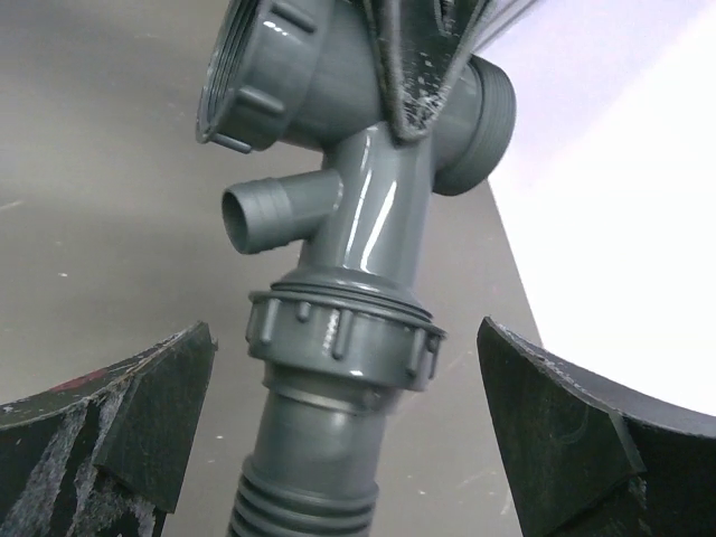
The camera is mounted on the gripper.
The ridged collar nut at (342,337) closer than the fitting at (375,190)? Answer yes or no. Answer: Yes.
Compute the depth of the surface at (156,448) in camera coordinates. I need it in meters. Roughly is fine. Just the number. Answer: 0.10
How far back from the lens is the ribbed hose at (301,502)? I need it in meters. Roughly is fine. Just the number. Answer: 0.12
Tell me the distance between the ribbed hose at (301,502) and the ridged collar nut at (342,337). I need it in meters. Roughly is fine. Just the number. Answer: 0.05
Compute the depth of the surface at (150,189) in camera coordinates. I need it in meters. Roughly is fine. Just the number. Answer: 0.33
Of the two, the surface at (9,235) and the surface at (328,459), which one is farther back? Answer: surface at (9,235)
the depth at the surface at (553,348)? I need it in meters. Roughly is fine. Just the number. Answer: 0.67
